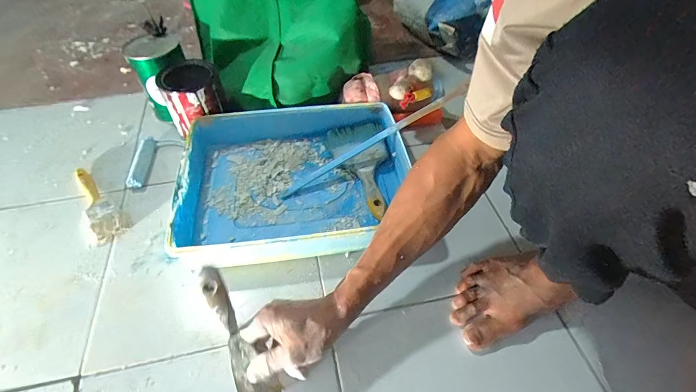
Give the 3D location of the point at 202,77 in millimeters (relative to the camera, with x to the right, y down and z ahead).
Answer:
(-263, -214, 631)

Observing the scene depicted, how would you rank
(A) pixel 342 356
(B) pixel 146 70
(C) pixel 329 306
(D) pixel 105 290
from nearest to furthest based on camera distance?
(C) pixel 329 306 → (A) pixel 342 356 → (D) pixel 105 290 → (B) pixel 146 70

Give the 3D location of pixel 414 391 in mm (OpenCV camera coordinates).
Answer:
(78, 231, 413)

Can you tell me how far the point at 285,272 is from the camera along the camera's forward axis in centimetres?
50.5

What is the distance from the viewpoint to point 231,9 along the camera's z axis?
70.4 cm

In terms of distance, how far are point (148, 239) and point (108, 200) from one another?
112 millimetres

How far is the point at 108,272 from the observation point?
502 mm

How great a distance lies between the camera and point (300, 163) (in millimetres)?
638

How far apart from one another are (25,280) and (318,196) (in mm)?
433

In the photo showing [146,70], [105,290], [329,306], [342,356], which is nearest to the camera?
[329,306]

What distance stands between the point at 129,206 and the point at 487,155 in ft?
1.813

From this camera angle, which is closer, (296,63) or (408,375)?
(408,375)

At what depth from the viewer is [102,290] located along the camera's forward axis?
1.594 feet

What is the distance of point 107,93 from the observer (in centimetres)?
79.0

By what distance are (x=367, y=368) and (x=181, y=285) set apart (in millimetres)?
279

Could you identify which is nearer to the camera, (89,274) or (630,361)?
(630,361)

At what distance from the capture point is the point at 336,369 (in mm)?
421

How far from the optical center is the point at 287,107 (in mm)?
632

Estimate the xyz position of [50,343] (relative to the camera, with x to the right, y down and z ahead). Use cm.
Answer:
(-37.6, 18.6, 44.1)

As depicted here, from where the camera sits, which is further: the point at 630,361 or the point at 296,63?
the point at 296,63

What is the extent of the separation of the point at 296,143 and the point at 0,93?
0.833 m

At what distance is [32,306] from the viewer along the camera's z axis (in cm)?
46.9

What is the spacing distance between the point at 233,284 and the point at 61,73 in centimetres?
73.7
